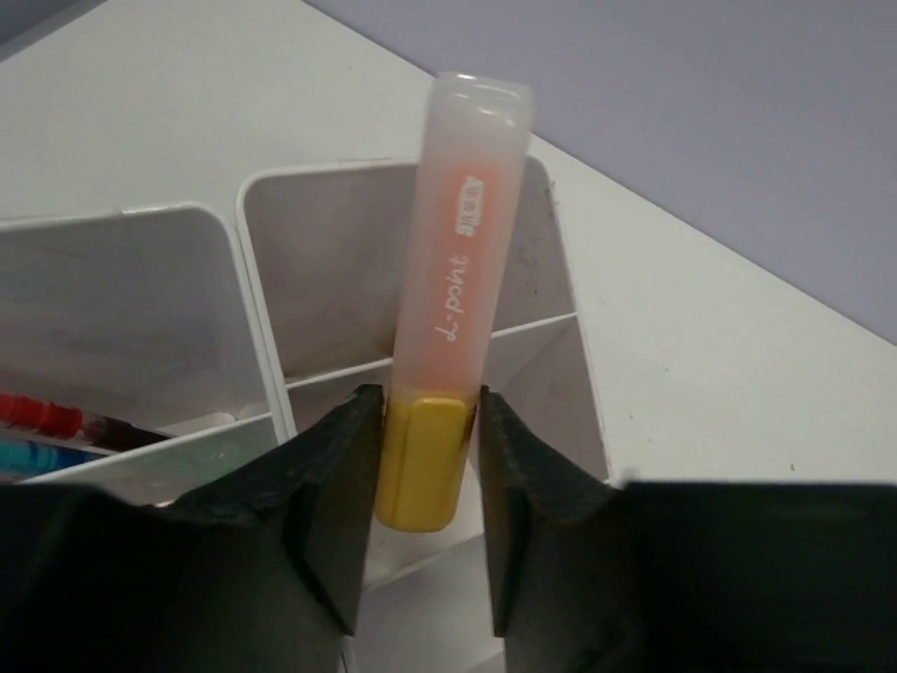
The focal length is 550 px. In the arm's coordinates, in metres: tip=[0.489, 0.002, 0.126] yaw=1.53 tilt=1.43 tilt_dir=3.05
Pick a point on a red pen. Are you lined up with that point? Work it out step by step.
Red pen: at (42, 417)
Where the gripper would land, going straight down: (426, 403)
Error right in the picture: about -0.098 m
Error up in the picture: about -0.005 m
Picture right, in the arm's axes = (cos(yaw), sin(yaw)) = (cos(1.53), sin(1.53)) = (0.041, 0.999)
Picture up, in the arm's axes = (-sin(yaw), cos(yaw)) = (-0.999, 0.041)
Move = error right * picture right + error up * picture up = -0.098 * (0.041, 0.999) + (-0.005) * (-0.999, 0.041) = (0.001, -0.098) m
Target = tip + move = (0.489, 0.002) + (0.001, -0.098) = (0.490, -0.096) m
Distance to move = sqrt(0.001^2 + (-0.098)^2) = 0.098 m
Lined up (within 0.02 m)? 0.098 >= 0.02, so no
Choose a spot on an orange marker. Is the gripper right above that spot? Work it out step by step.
Orange marker: at (456, 225)
Where the gripper would land, going straight down: (426, 403)
Error right in the picture: about -0.008 m (measured parallel to the ground, though from here the point appears right of the landing spot)
Error up in the picture: about 0.022 m
Picture right, in the arm's axes = (cos(yaw), sin(yaw)) = (cos(1.53), sin(1.53)) = (0.041, 0.999)
Picture up, in the arm's axes = (-sin(yaw), cos(yaw)) = (-0.999, 0.041)
Move = error right * picture right + error up * picture up = -0.008 * (0.041, 0.999) + 0.022 * (-0.999, 0.041) = (-0.022, -0.007) m
Target = tip + move = (0.489, 0.002) + (-0.022, -0.007) = (0.467, -0.005) m
Distance to move = sqrt((-0.022)^2 + (-0.007)^2) = 0.023 m
Lined up (within 0.02 m)? 0.023 >= 0.02, so no
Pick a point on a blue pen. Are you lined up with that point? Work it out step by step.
Blue pen: at (28, 454)
Where the gripper would land, going straight down: (426, 403)
Error right in the picture: about -0.096 m
Error up in the picture: about -0.017 m
Picture right, in the arm's axes = (cos(yaw), sin(yaw)) = (cos(1.53), sin(1.53)) = (0.041, 0.999)
Picture up, in the arm's axes = (-sin(yaw), cos(yaw)) = (-0.999, 0.041)
Move = error right * picture right + error up * picture up = -0.096 * (0.041, 0.999) + (-0.017) * (-0.999, 0.041) = (0.013, -0.097) m
Target = tip + move = (0.489, 0.002) + (0.013, -0.097) = (0.502, -0.095) m
Distance to move = sqrt(0.013^2 + (-0.097)^2) = 0.098 m
Lined up (within 0.02 m)? 0.098 >= 0.02, so no
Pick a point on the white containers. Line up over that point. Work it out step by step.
White containers: at (266, 239)
Where the gripper would land, going straight down: (426, 403)
Error right in the picture: about -0.049 m
Error up in the picture: about 0.037 m
Picture right, in the arm's axes = (cos(yaw), sin(yaw)) = (cos(1.53), sin(1.53)) = (0.041, 0.999)
Picture up, in the arm's axes = (-sin(yaw), cos(yaw)) = (-0.999, 0.041)
Move = error right * picture right + error up * picture up = -0.049 * (0.041, 0.999) + 0.037 * (-0.999, 0.041) = (-0.039, -0.047) m
Target = tip + move = (0.489, 0.002) + (-0.039, -0.047) = (0.450, -0.045) m
Distance to move = sqrt((-0.039)^2 + (-0.047)^2) = 0.061 m
Lined up before moving (within 0.02 m)? 0.061 >= 0.02, so no
